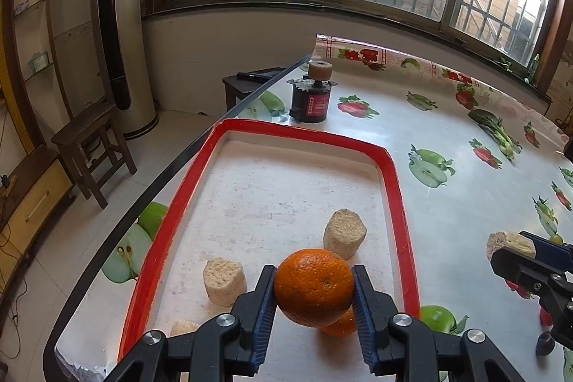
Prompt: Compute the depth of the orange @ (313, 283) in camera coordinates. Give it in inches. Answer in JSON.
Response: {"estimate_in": 3.9}

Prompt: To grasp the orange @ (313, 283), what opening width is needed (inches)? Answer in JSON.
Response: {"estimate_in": 1.3}

